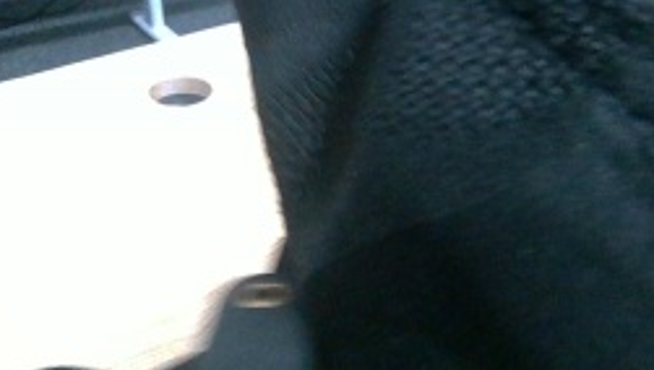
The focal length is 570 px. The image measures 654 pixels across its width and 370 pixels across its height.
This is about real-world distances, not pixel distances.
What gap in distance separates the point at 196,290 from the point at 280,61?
0.810ft

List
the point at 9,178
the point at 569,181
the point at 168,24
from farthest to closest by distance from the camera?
the point at 168,24
the point at 9,178
the point at 569,181

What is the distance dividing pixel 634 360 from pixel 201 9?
2.187 metres

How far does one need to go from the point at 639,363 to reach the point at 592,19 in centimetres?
4.0

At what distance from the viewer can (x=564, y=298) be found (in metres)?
0.062

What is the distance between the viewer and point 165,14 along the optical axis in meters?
2.037

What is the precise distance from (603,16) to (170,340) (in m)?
0.267

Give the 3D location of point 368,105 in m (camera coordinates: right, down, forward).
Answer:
(0.006, -0.011, 0.075)

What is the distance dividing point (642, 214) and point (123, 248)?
12.38 inches

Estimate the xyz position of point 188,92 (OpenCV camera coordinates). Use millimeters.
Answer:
(-111, -75, 471)

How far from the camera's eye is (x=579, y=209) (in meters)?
0.061

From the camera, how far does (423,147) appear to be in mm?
71

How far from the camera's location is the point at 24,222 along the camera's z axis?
1.135 feet

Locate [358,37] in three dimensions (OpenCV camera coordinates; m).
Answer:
(0.005, -0.021, 0.081)

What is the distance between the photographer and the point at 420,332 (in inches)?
2.89

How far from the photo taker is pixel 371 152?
74 mm

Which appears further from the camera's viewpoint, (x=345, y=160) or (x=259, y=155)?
(x=259, y=155)

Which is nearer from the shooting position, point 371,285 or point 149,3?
point 371,285

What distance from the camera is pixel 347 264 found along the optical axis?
7.7 centimetres

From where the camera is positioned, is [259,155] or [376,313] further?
[259,155]

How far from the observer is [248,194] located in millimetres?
378

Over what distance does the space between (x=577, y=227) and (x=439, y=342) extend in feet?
0.077

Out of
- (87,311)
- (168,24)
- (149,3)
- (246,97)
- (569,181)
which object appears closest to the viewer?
(569,181)
